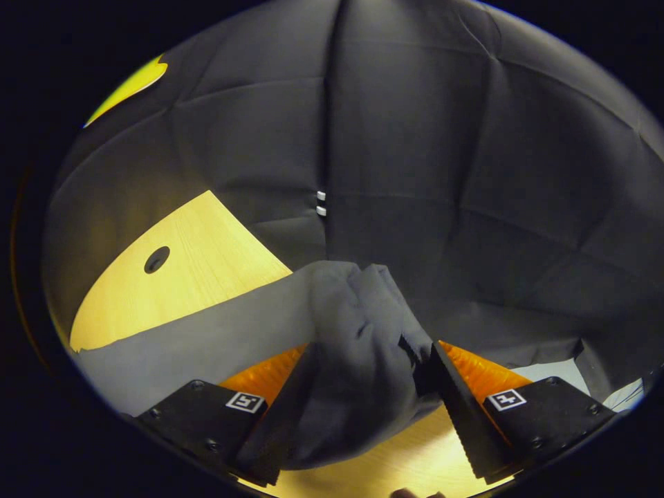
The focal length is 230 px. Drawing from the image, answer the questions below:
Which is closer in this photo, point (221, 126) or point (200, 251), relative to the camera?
point (200, 251)

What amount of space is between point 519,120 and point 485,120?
6.3cm

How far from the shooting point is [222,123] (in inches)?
11.73

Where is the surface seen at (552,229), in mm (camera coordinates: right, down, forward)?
(421, -48, 268)

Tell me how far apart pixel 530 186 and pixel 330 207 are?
428 millimetres

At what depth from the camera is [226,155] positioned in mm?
353

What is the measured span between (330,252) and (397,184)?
0.291 metres

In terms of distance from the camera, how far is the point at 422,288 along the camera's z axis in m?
0.552

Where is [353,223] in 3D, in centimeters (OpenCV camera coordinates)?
(5.0, -6.7, 51.1)

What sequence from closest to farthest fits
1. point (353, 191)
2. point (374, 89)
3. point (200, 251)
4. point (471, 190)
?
1. point (200, 251)
2. point (374, 89)
3. point (471, 190)
4. point (353, 191)

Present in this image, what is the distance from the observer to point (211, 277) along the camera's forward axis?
0.708 ft

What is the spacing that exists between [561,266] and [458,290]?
28.7cm

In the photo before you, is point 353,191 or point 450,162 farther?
point 353,191

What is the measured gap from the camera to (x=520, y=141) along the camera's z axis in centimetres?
22.5

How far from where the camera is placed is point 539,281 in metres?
0.342

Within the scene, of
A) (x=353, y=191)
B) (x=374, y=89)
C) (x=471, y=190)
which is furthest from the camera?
(x=353, y=191)

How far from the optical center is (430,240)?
0.452 metres

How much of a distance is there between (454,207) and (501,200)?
9.8cm

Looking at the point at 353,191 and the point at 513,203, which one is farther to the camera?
the point at 353,191

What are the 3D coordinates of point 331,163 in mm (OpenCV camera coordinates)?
(-6, -198, 425)

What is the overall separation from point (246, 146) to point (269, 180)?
0.327 feet

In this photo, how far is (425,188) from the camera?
0.379 meters

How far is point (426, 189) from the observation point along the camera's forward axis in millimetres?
380
